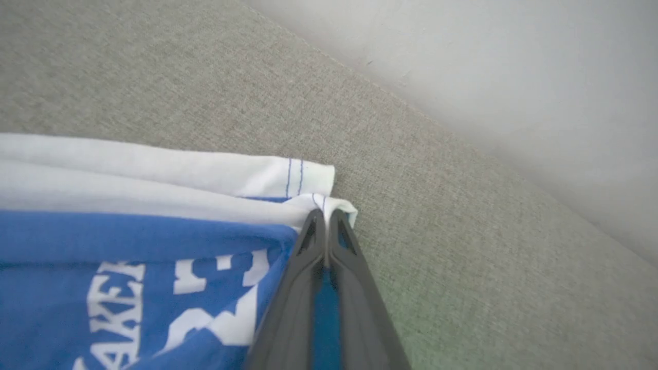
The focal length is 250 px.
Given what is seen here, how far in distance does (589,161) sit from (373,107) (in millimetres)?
194

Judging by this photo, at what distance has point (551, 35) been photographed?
138mm

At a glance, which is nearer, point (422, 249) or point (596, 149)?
point (422, 249)

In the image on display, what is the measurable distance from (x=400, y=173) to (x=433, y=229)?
0.03 meters

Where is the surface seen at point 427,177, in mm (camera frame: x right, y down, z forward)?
(48, -13, 124)

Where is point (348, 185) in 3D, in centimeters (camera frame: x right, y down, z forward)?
(0.9, -0.8, 11.1)

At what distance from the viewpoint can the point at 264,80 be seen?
0.12 meters

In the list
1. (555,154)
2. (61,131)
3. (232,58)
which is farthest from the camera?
(555,154)

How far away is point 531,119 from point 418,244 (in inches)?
6.46

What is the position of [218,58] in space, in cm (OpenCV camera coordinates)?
(-5.1, -6.7, 11.5)

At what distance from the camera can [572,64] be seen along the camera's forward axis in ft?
0.47

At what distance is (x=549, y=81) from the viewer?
0.16 meters

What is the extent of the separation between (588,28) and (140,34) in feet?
0.75

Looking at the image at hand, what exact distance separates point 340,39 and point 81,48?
18.1cm

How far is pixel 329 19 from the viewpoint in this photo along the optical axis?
20.8cm

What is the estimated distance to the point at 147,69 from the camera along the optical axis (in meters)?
0.11

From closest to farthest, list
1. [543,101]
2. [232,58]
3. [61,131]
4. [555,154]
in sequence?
[61,131] < [232,58] < [543,101] < [555,154]

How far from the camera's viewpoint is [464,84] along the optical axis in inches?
7.64

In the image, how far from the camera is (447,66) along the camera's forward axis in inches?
7.45

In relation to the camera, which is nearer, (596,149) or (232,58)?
(232,58)

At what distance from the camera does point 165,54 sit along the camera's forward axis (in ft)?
0.37

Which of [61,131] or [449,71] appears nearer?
[61,131]

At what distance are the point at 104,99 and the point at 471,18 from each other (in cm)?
20.3
